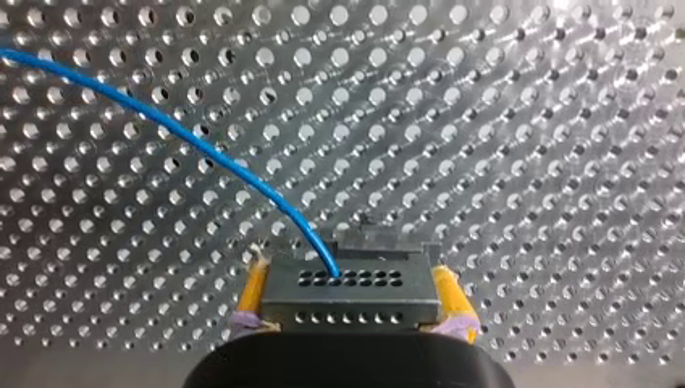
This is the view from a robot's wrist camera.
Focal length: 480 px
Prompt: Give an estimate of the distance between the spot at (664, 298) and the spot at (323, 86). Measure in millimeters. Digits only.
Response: 246

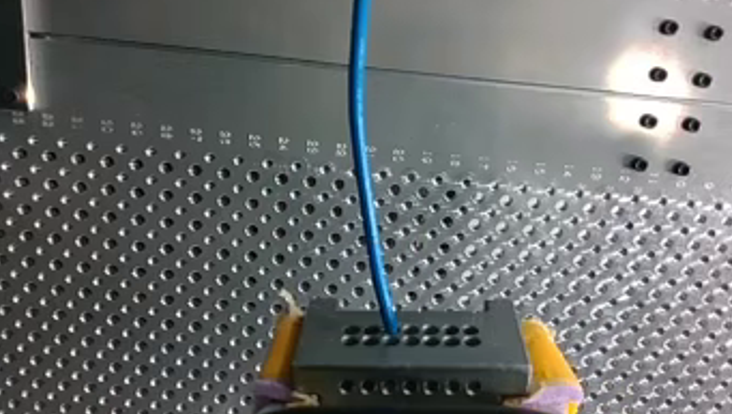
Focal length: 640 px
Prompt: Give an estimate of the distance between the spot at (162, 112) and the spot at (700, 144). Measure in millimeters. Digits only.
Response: 369

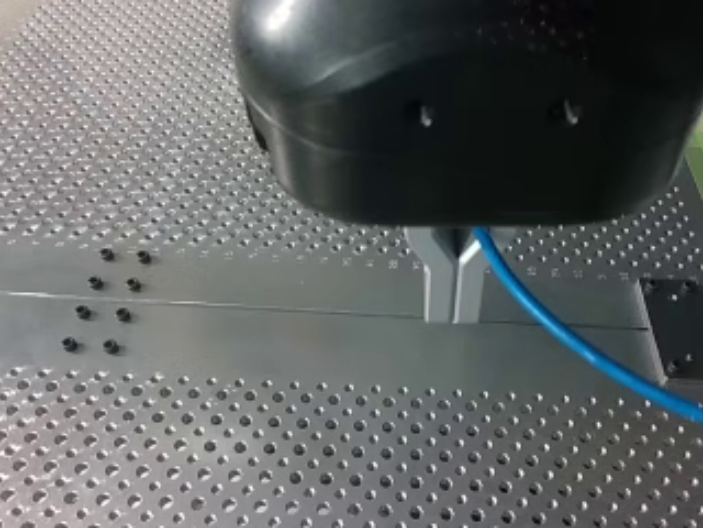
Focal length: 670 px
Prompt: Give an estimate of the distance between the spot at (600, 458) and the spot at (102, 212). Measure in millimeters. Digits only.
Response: 457

